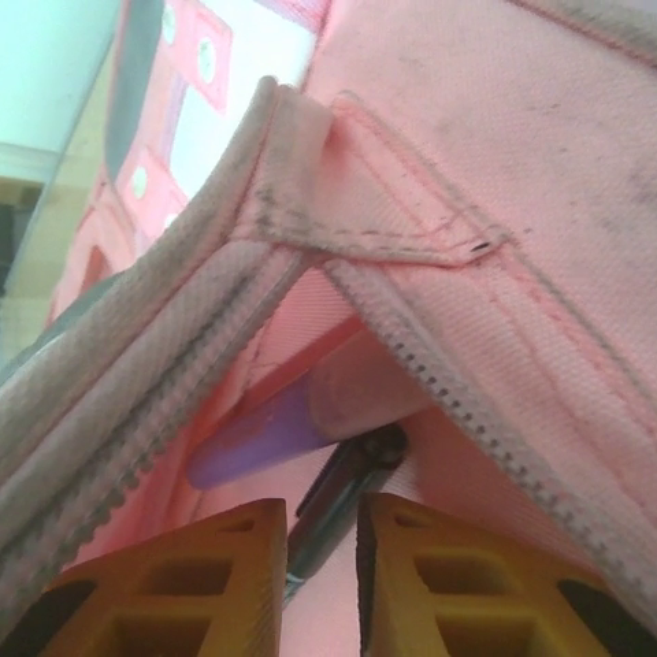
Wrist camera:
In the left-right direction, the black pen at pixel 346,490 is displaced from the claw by 0.1 in right.
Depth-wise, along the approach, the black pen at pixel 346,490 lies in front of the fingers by 0.7 in.
